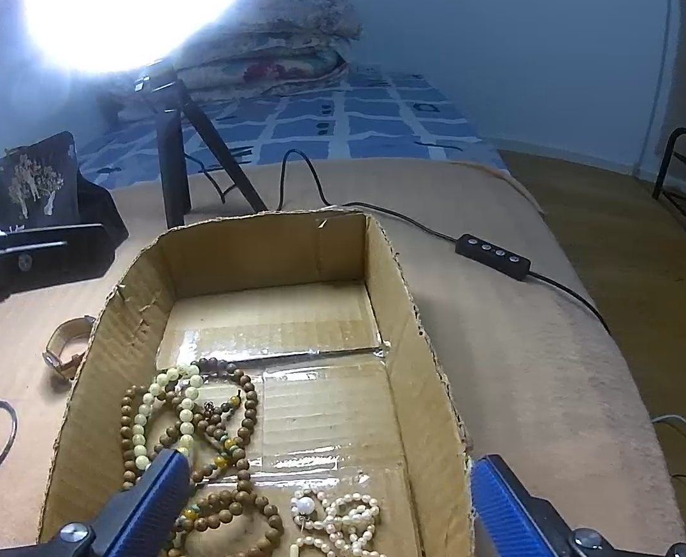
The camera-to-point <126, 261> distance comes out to 36.7 cm.
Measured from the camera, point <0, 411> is 21.6 cm away.
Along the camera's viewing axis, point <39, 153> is 30.0 cm out.
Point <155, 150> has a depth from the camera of 69.5 cm.
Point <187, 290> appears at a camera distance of 29.7 cm.
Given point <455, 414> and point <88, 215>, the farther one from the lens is point <88, 215>.
